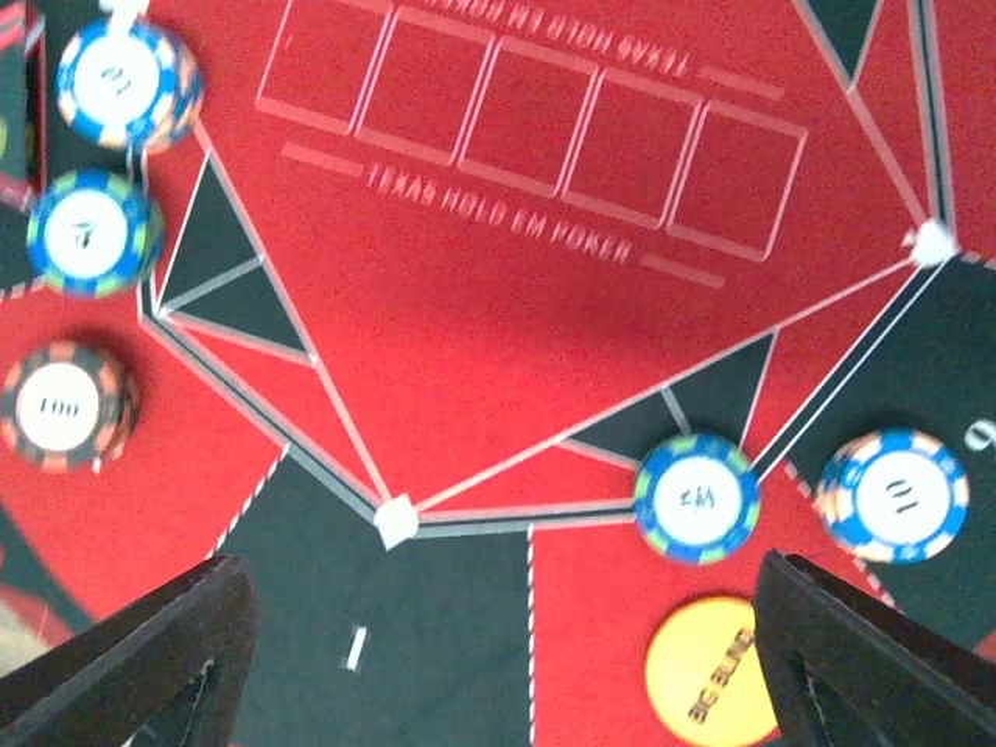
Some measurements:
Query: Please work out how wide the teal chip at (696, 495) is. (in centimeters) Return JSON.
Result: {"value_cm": 4.0}
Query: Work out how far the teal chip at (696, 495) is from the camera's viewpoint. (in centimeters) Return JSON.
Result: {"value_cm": 19.4}
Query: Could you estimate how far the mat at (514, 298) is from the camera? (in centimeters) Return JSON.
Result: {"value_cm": 20.6}
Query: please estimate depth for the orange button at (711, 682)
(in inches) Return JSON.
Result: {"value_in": 7.8}
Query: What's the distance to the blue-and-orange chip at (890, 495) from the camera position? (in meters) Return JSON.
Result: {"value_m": 0.188}
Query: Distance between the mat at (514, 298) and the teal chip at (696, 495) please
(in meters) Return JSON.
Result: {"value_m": 0.088}
